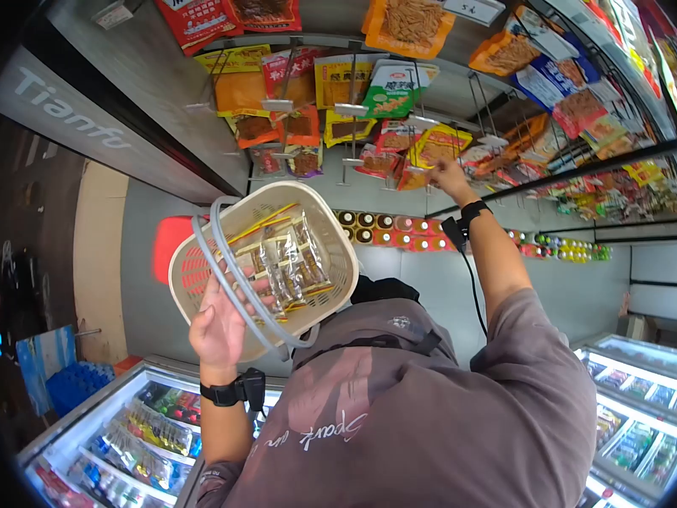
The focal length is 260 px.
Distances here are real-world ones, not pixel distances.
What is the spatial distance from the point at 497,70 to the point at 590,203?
1.569m

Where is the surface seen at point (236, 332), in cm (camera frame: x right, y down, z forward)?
(-15.2, 11.5, 35.1)

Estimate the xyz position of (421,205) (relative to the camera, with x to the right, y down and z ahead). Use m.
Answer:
(0.421, -0.248, 1.259)

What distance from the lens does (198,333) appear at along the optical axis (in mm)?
279

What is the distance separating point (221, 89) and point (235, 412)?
0.809 m

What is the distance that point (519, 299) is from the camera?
11.28 inches

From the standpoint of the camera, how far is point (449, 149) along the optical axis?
90.1 centimetres

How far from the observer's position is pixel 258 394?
339mm

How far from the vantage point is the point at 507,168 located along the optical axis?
1.005 meters

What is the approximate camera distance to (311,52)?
501mm

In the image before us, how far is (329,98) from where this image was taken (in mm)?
633

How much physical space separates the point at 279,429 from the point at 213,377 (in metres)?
0.119

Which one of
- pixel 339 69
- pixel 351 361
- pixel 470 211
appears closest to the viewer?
pixel 351 361

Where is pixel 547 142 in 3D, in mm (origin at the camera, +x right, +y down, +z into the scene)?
(748, -403, 644)

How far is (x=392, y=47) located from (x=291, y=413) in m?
0.664

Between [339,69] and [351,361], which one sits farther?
[339,69]

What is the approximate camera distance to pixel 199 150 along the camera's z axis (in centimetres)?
62.5

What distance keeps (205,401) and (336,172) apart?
111.4 centimetres

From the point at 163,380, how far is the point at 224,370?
1364 millimetres

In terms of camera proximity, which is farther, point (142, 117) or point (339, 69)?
point (339, 69)

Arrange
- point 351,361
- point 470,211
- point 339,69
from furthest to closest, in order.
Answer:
point 339,69, point 470,211, point 351,361

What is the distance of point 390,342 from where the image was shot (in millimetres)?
394
